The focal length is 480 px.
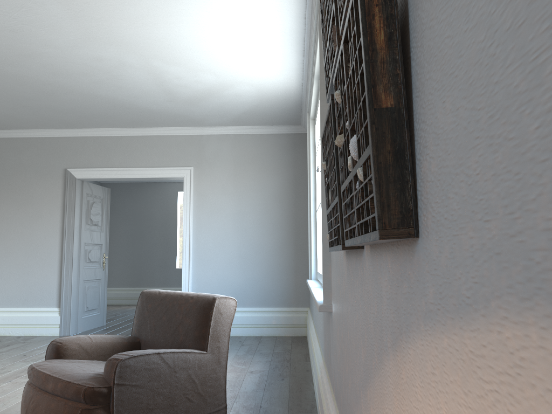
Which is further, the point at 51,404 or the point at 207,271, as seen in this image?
the point at 207,271

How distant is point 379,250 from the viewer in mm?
1000

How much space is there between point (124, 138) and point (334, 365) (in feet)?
16.8

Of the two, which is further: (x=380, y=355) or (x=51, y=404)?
(x=51, y=404)

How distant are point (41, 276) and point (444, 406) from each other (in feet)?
22.0

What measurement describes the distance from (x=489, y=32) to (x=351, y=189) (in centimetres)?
58

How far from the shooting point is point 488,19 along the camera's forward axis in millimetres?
432

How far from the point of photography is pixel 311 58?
372 centimetres

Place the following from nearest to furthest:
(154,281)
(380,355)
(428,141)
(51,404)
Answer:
1. (428,141)
2. (380,355)
3. (51,404)
4. (154,281)

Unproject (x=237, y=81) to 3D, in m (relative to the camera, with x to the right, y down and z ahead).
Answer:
(-0.38, -1.21, 4.75)

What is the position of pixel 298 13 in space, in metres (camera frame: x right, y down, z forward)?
(0.16, -1.36, 3.42)

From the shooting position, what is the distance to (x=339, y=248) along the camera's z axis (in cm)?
129

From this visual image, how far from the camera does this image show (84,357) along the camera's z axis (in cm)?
273

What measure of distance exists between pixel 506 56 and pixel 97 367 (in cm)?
260

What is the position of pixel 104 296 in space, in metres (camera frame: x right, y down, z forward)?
(-2.56, 1.38, 7.16)

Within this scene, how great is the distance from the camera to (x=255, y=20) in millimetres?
3522

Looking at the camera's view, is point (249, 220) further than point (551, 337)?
Yes

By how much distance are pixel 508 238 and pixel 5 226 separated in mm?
7149

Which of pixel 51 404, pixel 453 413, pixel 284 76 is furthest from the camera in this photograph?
pixel 284 76

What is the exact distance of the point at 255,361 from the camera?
15.1 feet

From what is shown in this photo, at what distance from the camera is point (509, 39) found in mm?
391

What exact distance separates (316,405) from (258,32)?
9.09 feet

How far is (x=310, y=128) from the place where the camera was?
4960 millimetres
